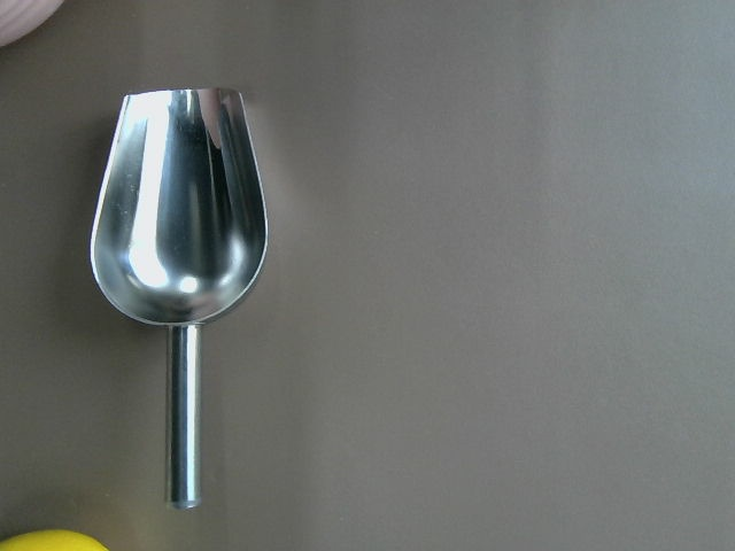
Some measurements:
What distance separates pixel (663, 374) from the camera, in centimeters? Answer in a sentence. Answer: It's roughly 32.6cm from the lens.
Give the depth of pixel (403, 489) relative to the camera. (Unit: centimeters) Tell me briefly. Answer: About 32.9cm from the camera.
Distance of pixel (689, 54) from the lens, in centimeters? Tell me briefly. Answer: Roughly 32.5cm from the viewpoint.
What distance separates pixel (310, 48) from the camera, in centimeters? Tell me briefly. Answer: Close to 32.9cm.
What's the z-distance of pixel (461, 25) from the camera, in centimeters? Answer in a sentence. Answer: The camera is 32.7cm from pixel (461, 25).
Does pixel (128, 255) lie beyond 19cm of the camera? Answer yes or no. Answer: Yes
